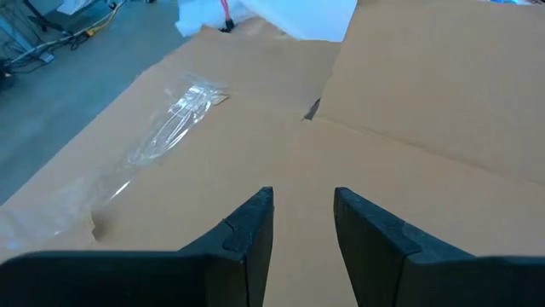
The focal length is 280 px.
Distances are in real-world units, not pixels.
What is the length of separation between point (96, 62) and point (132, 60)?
13.96 inches

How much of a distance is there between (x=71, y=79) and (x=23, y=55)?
747mm

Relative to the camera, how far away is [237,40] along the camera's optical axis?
0.423 metres

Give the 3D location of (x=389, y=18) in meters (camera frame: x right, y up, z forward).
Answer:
(0.102, 0.123, 0.245)

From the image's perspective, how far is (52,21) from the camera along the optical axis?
8.298ft

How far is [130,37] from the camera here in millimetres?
2321

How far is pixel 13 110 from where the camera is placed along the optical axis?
6.667 ft

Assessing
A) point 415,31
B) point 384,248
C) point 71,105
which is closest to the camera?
point 384,248

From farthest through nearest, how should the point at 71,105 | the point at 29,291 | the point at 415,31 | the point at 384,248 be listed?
the point at 71,105 > the point at 415,31 > the point at 384,248 > the point at 29,291

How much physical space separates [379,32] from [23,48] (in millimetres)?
3305

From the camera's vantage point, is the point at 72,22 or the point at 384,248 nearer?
the point at 384,248

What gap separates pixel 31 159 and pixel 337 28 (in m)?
2.021

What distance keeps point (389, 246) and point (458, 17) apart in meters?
0.242

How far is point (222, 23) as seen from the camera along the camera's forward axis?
0.471 m

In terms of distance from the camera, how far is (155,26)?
2340 mm

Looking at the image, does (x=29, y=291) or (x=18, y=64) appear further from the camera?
(x=18, y=64)

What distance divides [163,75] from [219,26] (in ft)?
0.470

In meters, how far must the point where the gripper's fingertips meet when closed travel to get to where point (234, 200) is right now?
0.164

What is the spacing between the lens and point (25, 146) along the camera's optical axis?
175.3 centimetres

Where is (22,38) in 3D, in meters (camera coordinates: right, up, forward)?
(-2.253, 1.044, 2.439)

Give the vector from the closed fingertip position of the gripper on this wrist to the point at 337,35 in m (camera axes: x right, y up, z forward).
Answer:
(0.084, 0.201, 0.305)

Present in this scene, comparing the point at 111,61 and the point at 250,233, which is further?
the point at 111,61

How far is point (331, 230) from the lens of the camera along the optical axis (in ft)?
0.777

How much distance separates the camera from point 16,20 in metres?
2.442

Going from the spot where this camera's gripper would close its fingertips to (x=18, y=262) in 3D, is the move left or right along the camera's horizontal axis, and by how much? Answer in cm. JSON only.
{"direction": "left", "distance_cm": 4.3}

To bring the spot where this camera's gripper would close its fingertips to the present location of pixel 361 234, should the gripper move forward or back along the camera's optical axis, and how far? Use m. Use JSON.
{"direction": "back", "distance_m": 0.030}

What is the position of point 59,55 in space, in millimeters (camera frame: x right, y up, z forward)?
(-1899, 879, 2398)
